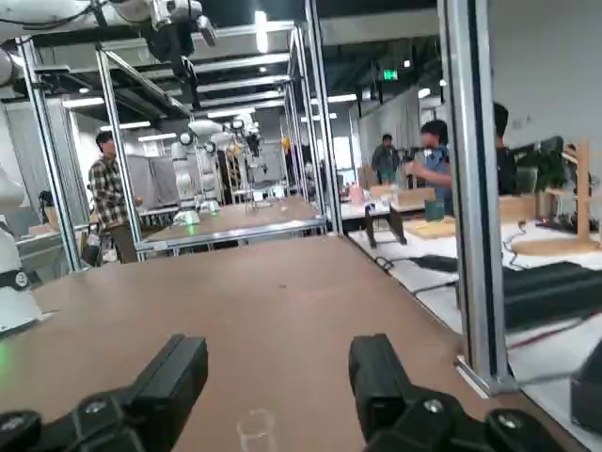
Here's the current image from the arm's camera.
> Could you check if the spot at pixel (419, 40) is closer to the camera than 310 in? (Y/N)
Y
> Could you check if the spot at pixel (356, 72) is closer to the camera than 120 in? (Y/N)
N
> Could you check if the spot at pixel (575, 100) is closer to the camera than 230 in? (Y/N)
Y
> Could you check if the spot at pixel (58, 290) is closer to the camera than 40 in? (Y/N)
N
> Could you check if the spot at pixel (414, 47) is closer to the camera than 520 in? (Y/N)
Y
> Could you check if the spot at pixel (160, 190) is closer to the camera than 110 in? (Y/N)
N
